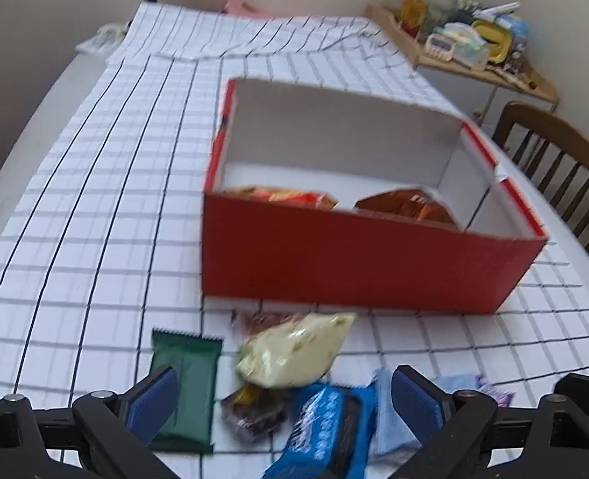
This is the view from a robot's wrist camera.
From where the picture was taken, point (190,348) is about 0.278 m away.
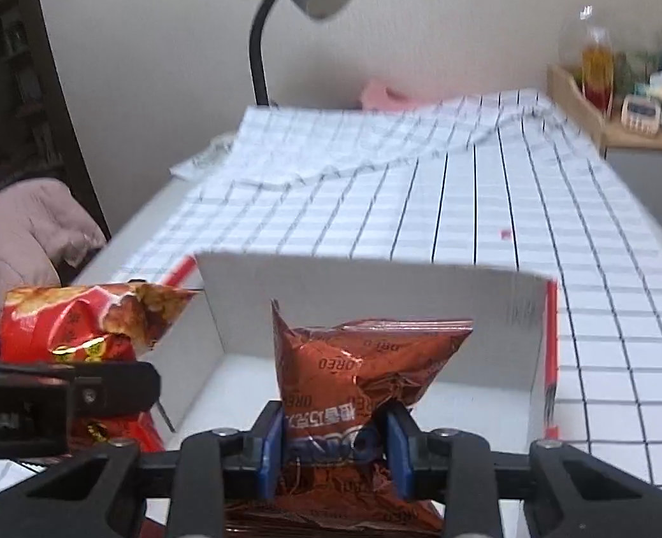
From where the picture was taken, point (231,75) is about 1.081 m away.
